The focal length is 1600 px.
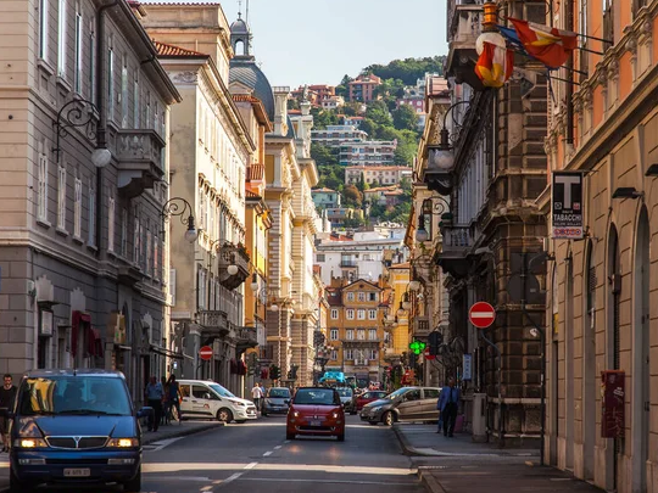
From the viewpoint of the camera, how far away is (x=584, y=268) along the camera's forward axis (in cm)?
2461

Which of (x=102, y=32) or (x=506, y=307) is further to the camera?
(x=102, y=32)

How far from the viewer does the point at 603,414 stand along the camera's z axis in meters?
20.8

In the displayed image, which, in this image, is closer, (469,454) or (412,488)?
(412,488)

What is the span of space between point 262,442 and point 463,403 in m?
13.0

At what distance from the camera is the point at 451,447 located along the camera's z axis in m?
38.5

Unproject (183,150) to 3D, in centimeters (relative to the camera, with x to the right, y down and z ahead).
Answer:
(-629, -416, 6939)

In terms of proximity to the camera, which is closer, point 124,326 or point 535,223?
point 535,223

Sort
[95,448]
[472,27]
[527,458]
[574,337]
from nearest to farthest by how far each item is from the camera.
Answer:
[95,448]
[574,337]
[527,458]
[472,27]

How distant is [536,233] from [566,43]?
635 inches

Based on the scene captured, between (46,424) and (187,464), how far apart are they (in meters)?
8.87

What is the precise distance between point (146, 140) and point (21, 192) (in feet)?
43.7

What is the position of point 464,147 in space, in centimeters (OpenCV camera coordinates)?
(449, -326, 5299)

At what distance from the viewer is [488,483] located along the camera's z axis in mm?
23556

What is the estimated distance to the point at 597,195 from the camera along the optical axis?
23.2 metres

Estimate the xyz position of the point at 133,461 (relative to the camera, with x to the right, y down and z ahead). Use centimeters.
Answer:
(-262, 289, 2147)

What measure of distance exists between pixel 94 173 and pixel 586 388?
75.1 ft

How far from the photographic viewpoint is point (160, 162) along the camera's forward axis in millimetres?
51932

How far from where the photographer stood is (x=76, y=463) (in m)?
21.1

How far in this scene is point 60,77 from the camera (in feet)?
127

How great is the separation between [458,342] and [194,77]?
22.0 meters

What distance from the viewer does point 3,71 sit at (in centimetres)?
3495

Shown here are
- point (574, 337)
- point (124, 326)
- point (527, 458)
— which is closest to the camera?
point (574, 337)
